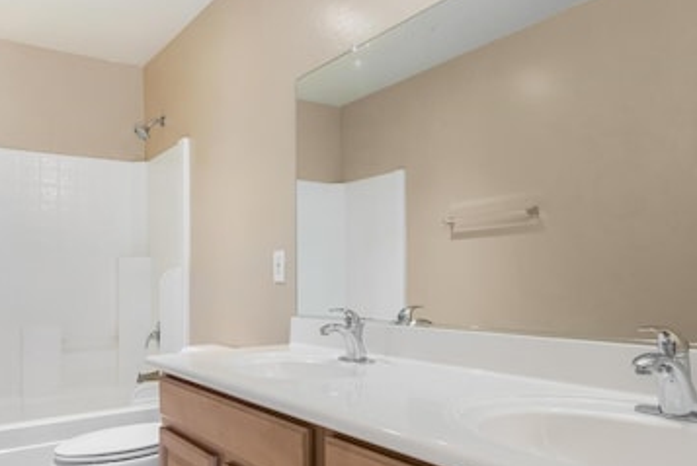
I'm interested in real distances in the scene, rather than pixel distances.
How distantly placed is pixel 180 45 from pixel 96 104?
76 centimetres

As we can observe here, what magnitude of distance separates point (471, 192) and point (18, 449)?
2232 mm

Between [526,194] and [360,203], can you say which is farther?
[360,203]

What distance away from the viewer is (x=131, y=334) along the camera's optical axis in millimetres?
3438

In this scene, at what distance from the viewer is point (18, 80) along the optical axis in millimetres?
3288

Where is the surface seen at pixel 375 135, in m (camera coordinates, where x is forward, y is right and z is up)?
(1.83, 0.08, 0.29)

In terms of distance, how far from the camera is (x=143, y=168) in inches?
142

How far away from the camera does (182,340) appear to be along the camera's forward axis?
288cm

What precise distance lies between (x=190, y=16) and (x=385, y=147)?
1722 mm

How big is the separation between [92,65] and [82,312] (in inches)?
58.1

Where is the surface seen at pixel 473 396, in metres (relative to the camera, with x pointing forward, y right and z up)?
(1.08, 0.24, -0.32)

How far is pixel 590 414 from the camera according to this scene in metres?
0.97

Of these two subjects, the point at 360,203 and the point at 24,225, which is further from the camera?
the point at 24,225

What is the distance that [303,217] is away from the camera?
2.08 meters

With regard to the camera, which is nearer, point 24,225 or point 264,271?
point 264,271

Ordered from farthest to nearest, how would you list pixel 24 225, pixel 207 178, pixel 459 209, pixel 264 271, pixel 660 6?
pixel 24 225 → pixel 207 178 → pixel 264 271 → pixel 459 209 → pixel 660 6

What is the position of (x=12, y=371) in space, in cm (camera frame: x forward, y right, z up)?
(309, -187, -78)

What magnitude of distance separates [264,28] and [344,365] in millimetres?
1464

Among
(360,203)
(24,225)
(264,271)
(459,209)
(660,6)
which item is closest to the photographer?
(660,6)

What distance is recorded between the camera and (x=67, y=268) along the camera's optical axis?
3341 mm

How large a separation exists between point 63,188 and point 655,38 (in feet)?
10.3

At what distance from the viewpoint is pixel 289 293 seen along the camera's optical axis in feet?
6.98

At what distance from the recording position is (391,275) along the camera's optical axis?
68.0 inches
